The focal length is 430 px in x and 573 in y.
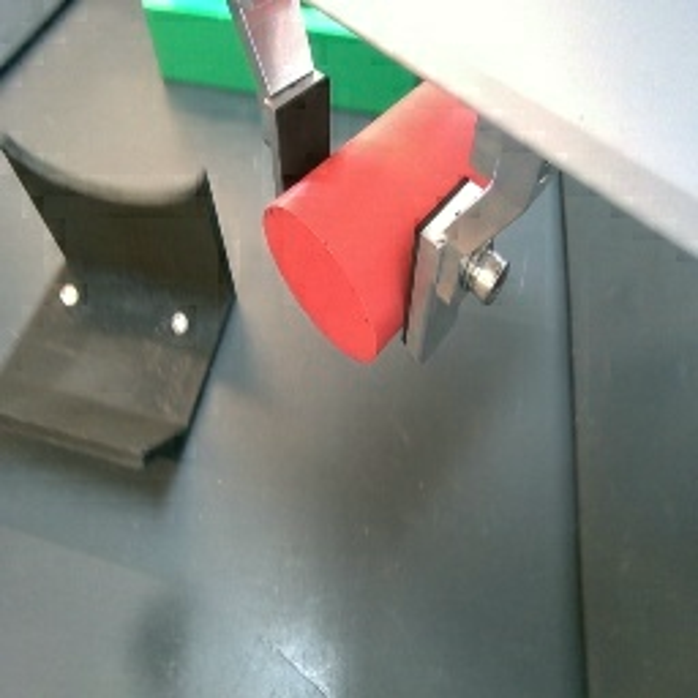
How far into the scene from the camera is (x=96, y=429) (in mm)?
206

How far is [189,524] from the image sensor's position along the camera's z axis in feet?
0.71

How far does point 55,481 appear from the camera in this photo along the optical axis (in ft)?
0.74

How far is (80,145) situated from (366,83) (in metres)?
0.24

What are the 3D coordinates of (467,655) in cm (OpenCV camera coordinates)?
(5.7, 10.4, 19.0)

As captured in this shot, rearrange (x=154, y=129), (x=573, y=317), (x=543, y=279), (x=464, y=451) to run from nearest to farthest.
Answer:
(x=464, y=451) < (x=573, y=317) < (x=543, y=279) < (x=154, y=129)

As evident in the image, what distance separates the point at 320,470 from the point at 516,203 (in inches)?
6.36

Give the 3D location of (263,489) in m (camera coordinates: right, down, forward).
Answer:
(-0.041, 0.056, 0.224)

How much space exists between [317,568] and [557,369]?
164 millimetres

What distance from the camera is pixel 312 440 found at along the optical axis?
0.23 m

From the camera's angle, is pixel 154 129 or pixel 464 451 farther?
pixel 154 129

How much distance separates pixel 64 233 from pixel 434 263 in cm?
25.9

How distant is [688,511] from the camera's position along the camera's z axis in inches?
6.89

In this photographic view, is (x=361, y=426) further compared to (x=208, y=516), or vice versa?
(x=361, y=426)

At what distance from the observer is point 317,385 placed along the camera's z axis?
250 mm

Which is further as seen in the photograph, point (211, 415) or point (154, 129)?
point (154, 129)

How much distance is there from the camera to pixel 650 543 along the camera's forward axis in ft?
0.59

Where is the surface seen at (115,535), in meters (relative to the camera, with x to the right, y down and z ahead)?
(-0.114, 0.071, 0.214)

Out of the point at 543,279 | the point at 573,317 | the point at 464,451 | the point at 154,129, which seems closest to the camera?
the point at 464,451

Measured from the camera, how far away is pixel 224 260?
0.26 metres

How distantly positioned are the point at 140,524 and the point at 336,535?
0.10 metres

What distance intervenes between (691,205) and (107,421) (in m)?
0.24

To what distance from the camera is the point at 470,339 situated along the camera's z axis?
0.861ft
